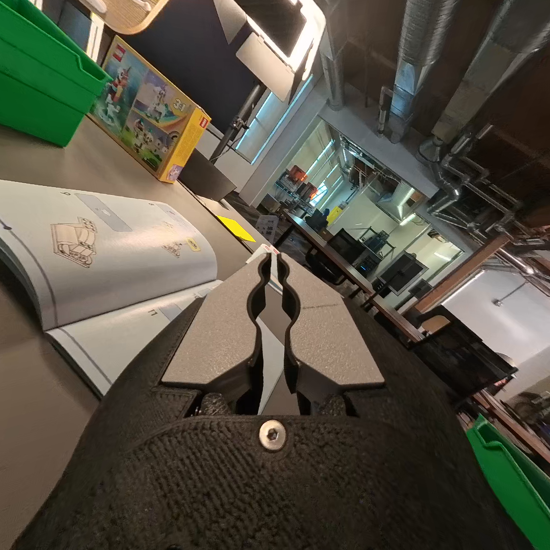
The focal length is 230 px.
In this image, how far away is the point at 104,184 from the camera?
0.285 m

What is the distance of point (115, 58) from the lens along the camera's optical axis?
39.3cm

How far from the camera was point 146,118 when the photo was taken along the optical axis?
1.313 ft

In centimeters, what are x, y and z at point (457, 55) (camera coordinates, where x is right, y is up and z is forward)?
(206.1, 248.1, 260.4)

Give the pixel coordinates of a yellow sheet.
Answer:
(235,230)

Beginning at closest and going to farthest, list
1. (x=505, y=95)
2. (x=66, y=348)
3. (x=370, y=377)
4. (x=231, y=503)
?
1. (x=231, y=503)
2. (x=370, y=377)
3. (x=66, y=348)
4. (x=505, y=95)

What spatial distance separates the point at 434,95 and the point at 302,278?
4.600m

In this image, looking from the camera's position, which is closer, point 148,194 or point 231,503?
point 231,503

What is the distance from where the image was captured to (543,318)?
4.993 metres

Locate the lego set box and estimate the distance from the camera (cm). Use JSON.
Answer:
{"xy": [148, 119], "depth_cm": 40.0}

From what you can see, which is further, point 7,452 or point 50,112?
point 50,112

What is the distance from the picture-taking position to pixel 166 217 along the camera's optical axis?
0.261m

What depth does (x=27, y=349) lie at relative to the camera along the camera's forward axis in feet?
0.379

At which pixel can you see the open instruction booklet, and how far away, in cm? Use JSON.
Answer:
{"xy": [98, 238], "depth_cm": 17.2}

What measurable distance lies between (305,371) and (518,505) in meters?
0.181

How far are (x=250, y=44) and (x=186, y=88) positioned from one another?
983 millimetres

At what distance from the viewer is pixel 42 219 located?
0.154 metres

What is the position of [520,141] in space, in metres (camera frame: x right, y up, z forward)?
(3.073, 1.675, 2.893)

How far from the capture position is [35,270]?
12.6 centimetres

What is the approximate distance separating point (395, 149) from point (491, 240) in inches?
92.26

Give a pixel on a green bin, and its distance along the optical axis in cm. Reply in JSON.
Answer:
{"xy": [38, 83], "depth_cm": 23.5}

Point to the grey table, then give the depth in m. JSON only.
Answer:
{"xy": [35, 401], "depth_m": 0.103}
